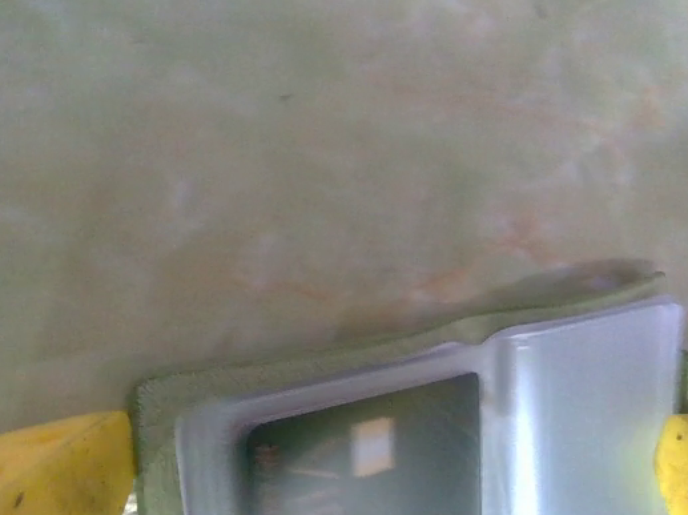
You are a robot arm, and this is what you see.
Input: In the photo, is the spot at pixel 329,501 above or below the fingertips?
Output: below
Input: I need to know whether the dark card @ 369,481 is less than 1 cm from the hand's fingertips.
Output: no
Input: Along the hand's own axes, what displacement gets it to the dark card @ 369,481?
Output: 0.5 cm to the left / 2.8 cm down / 0.6 cm forward
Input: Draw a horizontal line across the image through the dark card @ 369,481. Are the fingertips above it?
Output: yes
